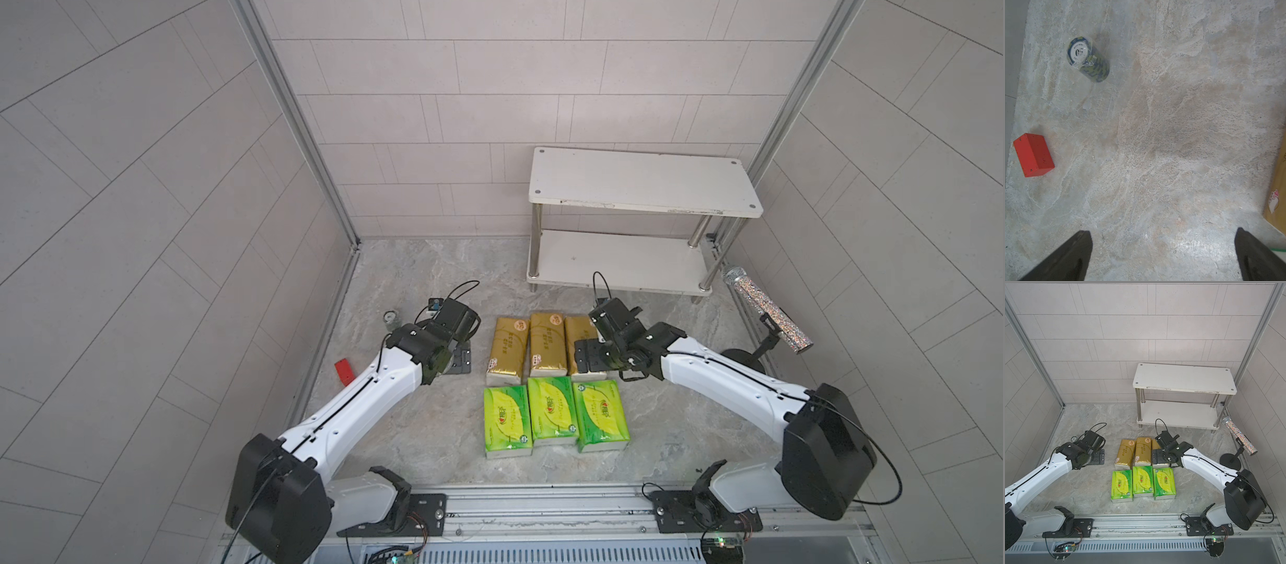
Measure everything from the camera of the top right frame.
Input: The red block near 1033,154 closer than 30 centimeters to the fingertips?
1) Yes
2) No
Output: 1)
Input: how much further forward from the fingertips to the small patterned cylinder near 1087,58
1) 9.1 centimeters
2) 16.8 centimeters
3) 5.0 centimeters
4) 30.9 centimeters
Output: 2)
Input: which way in the cam pic up or down so the jaws face the small patterned cylinder near 1087,58
1) down
2) up
Output: 2)
Input: From the jaws, how far left or right is the small patterned cylinder near 1087,58?
1) left 9.9 centimeters
2) right 9.9 centimeters
Output: 1)
